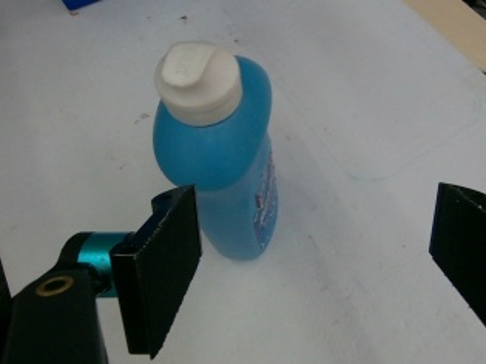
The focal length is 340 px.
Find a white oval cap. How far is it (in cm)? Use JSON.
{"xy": [198, 82], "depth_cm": 12.1}
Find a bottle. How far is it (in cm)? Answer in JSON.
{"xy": [212, 138], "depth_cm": 13.8}
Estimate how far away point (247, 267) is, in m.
0.283
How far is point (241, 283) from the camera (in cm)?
27.9
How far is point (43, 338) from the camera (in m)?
0.049
